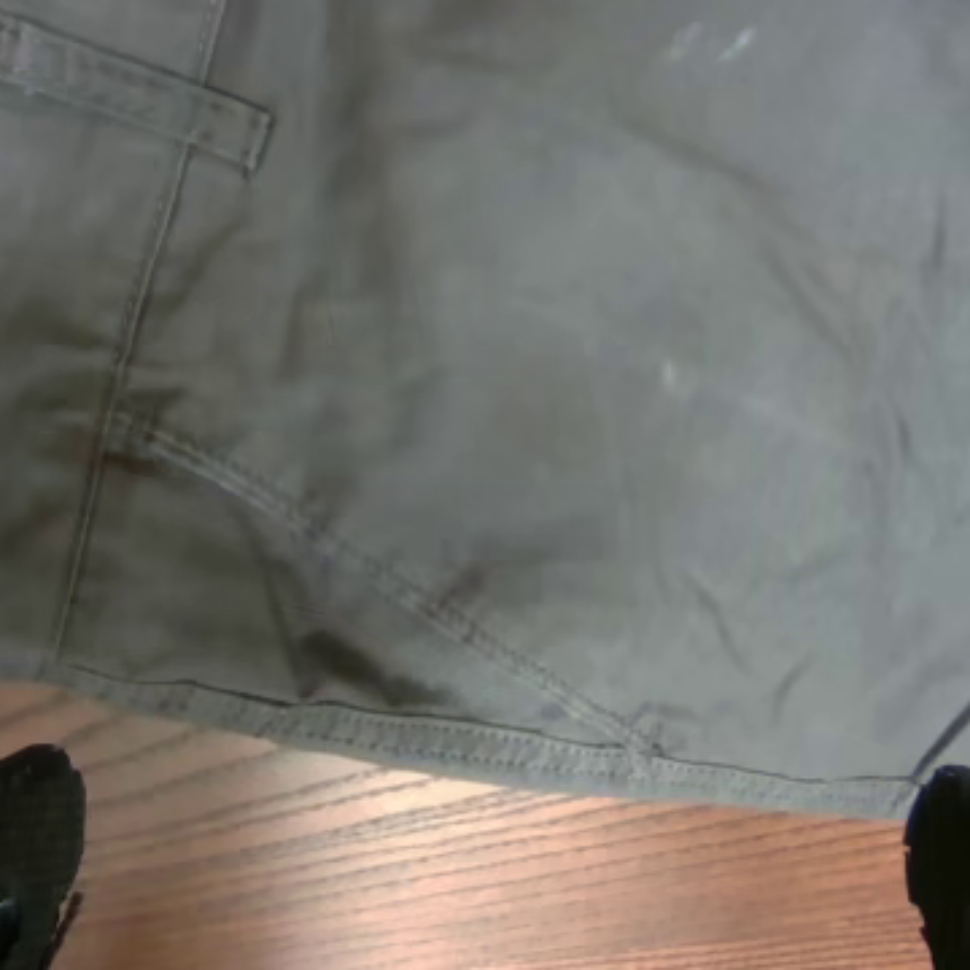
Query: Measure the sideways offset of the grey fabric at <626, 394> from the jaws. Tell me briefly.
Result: Around 3.0 centimeters right.
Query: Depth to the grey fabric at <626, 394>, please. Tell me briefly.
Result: Estimated at 21.0 centimeters.
